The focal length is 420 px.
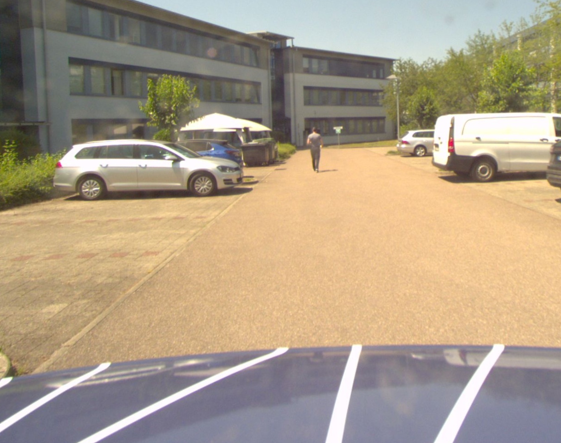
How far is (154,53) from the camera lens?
26918mm

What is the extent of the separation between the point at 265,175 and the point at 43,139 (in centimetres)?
1234

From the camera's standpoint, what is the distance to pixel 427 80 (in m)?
31.1

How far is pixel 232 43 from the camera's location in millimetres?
33151

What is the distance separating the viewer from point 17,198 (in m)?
11.2

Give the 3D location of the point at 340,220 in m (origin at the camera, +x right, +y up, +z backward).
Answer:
(1.16, 0.02, -7.83)

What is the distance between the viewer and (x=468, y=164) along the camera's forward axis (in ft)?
34.0

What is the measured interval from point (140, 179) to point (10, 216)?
2594mm

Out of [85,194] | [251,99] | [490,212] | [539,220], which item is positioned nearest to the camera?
[539,220]

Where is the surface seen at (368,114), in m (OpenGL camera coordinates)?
(10.21, 12.05, -46.18)

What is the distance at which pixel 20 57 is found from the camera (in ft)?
71.9

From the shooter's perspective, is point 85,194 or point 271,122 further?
point 271,122

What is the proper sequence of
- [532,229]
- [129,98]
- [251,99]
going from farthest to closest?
[251,99], [129,98], [532,229]

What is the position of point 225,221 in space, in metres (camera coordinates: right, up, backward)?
(-0.98, 0.04, -8.63)

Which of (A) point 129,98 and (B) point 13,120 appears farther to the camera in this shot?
(A) point 129,98

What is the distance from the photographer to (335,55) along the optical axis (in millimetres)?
42135

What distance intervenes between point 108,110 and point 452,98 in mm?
26272

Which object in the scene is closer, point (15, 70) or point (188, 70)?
point (15, 70)

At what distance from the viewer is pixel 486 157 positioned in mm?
10280

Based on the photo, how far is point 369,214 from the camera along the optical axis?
8.14m

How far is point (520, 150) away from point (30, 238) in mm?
10859

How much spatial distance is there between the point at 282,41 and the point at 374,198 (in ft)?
112

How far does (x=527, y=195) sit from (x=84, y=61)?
75.9 ft
